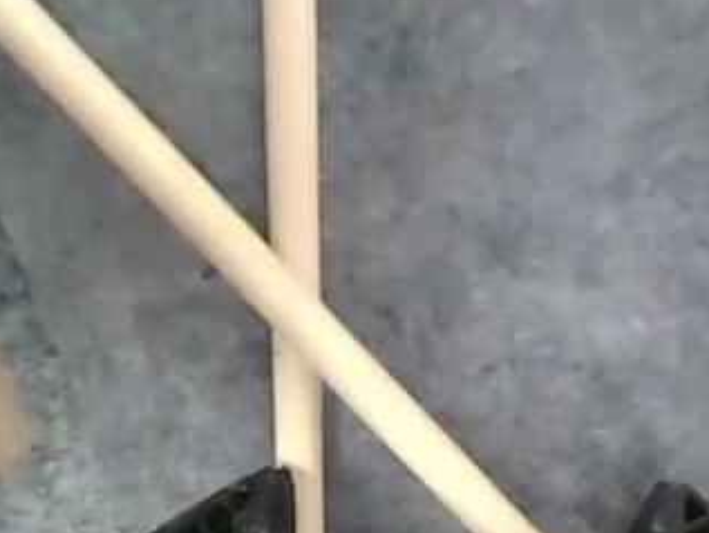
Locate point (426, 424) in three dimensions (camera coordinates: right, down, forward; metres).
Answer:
(0.009, 0.019, 0.119)

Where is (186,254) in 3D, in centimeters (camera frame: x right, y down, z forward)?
(-1.9, -0.1, 11.8)

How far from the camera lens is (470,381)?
0.395 feet

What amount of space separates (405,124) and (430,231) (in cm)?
1.2

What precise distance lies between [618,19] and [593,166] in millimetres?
16

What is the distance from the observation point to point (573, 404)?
121 mm

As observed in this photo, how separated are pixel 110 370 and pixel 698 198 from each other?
0.07 m

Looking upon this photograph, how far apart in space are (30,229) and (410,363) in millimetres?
47

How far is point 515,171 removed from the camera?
0.378 feet

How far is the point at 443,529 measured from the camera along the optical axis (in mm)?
124

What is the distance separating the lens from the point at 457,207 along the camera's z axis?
0.12 metres

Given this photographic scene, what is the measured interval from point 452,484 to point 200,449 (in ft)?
0.10

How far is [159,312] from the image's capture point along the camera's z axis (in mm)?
119

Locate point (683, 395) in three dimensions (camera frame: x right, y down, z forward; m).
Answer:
(0.040, 0.016, 0.120)

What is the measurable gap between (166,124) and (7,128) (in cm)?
1.8

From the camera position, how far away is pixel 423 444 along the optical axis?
0.12 metres

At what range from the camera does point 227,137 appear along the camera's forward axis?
115 millimetres

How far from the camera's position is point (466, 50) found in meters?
0.11
